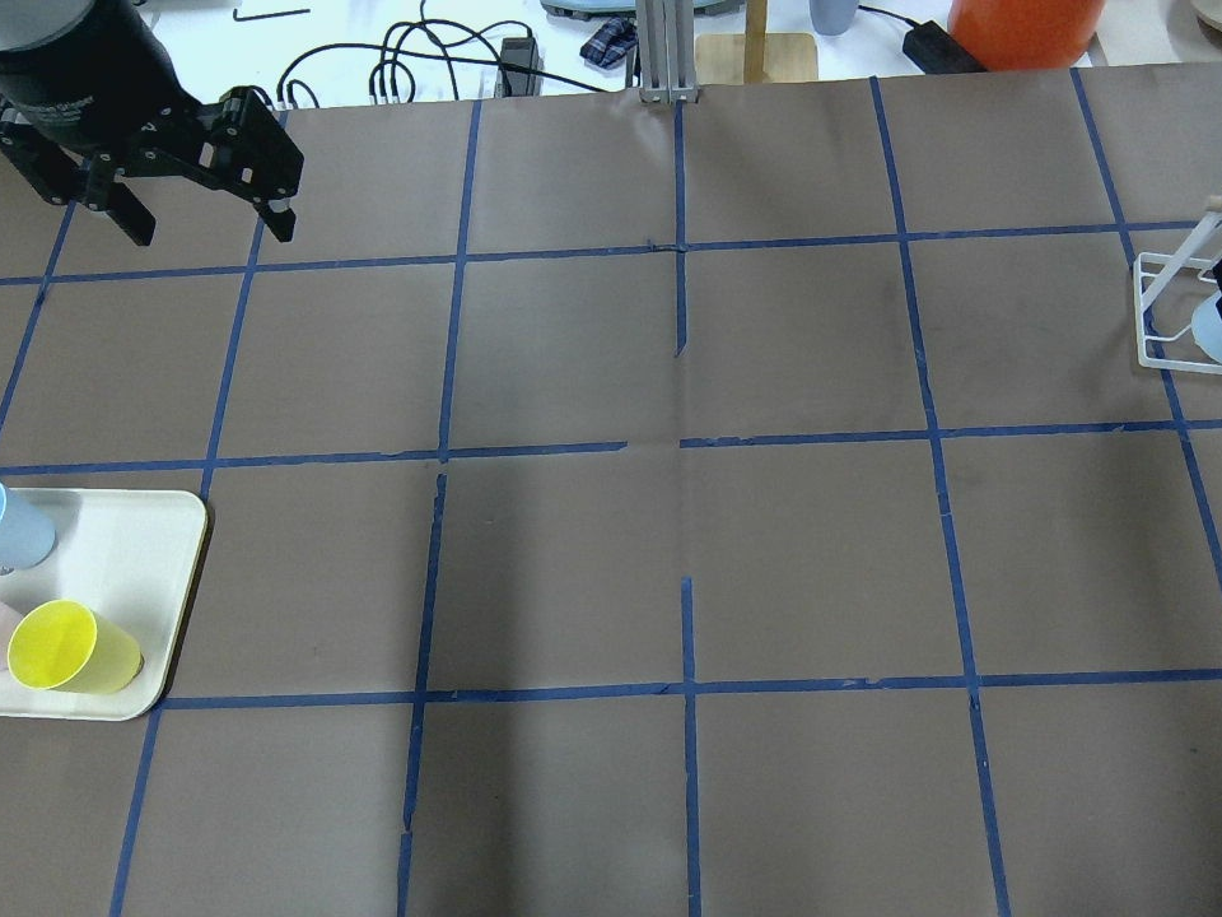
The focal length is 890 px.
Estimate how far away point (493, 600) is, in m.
0.831
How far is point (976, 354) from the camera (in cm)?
90.6
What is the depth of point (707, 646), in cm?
80.0
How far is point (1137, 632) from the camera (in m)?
0.784
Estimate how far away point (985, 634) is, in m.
0.793
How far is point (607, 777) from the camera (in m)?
0.759
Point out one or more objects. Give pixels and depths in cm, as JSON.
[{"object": "black power adapter", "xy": [519, 73], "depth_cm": 117.7}, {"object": "orange bucket with lid", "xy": [1004, 36], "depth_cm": 109.9}, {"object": "white wire cup rack", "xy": [1164, 284], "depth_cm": 88.6}, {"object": "aluminium frame post", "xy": [666, 28], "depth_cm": 97.2}, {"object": "wooden mug tree stand", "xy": [759, 55], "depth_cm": 115.0}, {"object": "yellow plastic cup", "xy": [59, 643], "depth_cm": 79.2}]
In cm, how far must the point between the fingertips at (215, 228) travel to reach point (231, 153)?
7.5
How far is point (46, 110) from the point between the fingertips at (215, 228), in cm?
14.2
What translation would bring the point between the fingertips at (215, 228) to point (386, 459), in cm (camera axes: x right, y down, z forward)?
0.3, 14.6, 33.6
